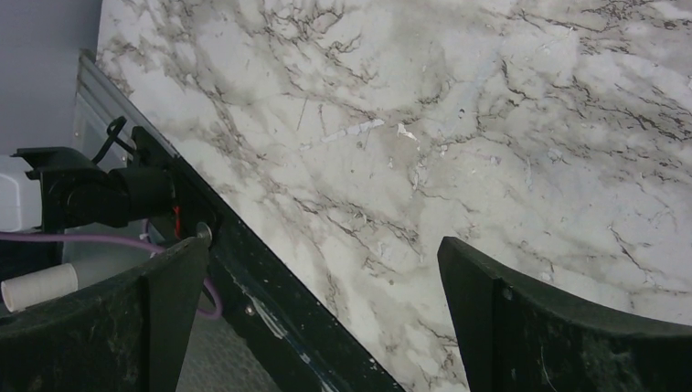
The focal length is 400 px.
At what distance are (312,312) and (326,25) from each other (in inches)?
9.97

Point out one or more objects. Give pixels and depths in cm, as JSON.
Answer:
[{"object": "black rail", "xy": [268, 292], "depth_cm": 41.0}]

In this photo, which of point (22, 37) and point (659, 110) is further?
point (22, 37)

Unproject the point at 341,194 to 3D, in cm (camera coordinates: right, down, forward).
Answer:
(-0.4, -0.2, 32.8)

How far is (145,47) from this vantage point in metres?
0.48

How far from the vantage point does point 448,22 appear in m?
0.25

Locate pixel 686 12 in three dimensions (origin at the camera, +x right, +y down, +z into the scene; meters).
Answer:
(0.159, -0.086, 0.186)

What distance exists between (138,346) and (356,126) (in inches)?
9.39

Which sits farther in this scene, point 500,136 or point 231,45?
point 231,45

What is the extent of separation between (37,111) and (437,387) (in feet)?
2.21

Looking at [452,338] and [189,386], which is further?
[189,386]

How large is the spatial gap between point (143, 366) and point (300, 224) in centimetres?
26.4

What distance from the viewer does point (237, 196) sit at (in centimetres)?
41.2

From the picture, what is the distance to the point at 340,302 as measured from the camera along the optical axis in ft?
1.14

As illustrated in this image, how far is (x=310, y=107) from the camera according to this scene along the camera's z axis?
333 mm

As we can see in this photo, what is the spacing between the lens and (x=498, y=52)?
23.8 centimetres

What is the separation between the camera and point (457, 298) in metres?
0.13

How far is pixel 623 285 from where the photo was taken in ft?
0.72
